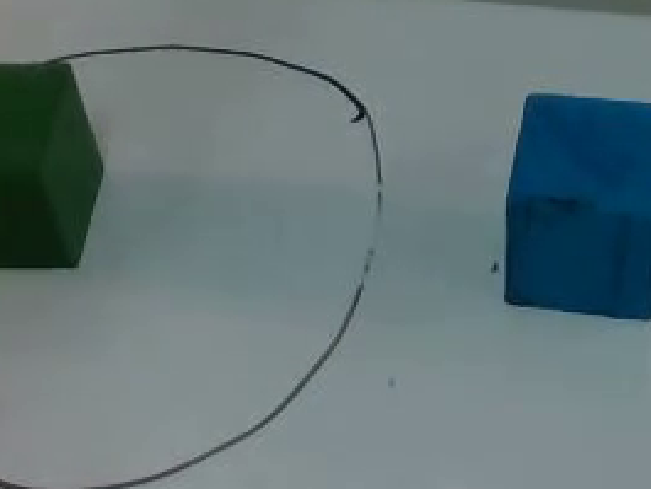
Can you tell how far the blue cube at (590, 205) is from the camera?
I'd estimate 43.6 cm.
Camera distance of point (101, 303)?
The camera is 50.2 cm from point (101, 303).
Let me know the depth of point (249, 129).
Depth: 55.3 cm.
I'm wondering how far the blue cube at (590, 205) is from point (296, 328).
I get 10.7 cm.
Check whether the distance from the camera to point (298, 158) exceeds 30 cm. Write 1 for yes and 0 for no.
1
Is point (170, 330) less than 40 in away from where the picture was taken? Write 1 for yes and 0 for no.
1
